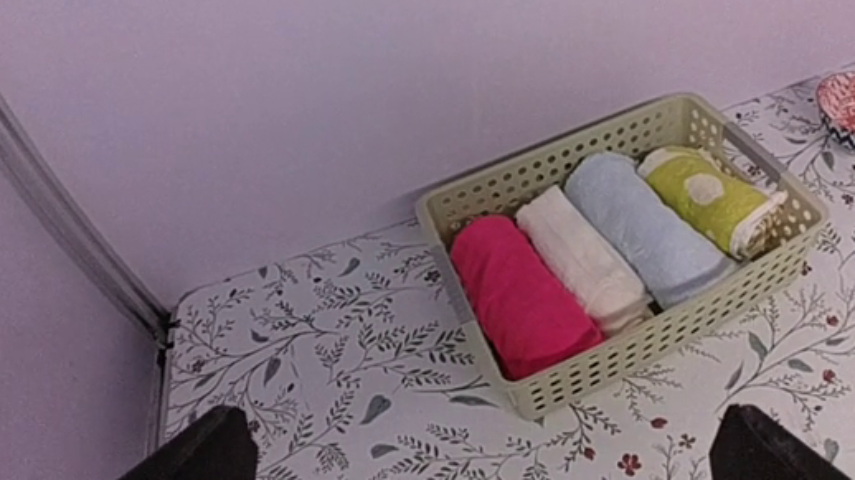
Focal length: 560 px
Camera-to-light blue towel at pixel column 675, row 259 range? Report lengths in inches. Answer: Roughly 16.4 inches.
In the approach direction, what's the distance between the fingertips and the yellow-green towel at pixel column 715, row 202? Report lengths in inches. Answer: 12.6 inches along the approach axis.
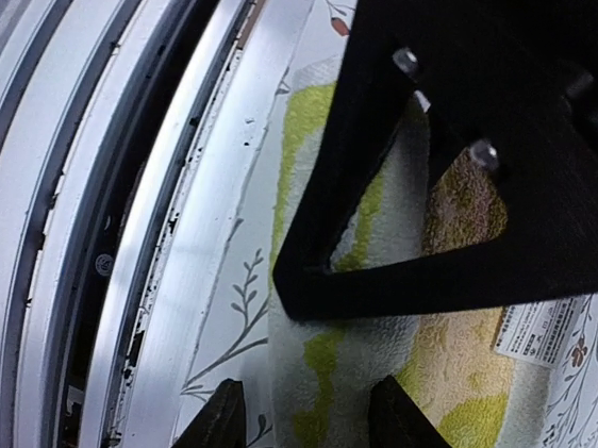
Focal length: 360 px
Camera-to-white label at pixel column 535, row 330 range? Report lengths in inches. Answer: Roughly 4.6 inches.
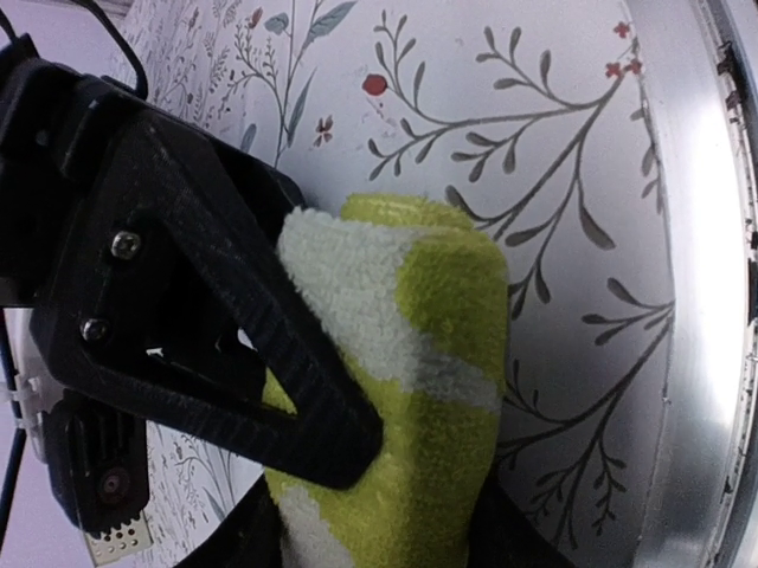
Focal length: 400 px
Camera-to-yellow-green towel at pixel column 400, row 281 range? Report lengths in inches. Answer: Roughly 2.4 inches.
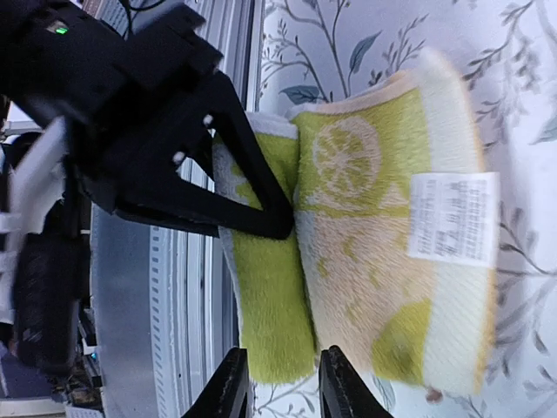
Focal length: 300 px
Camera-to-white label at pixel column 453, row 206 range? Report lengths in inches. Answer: Roughly 3.9 inches.
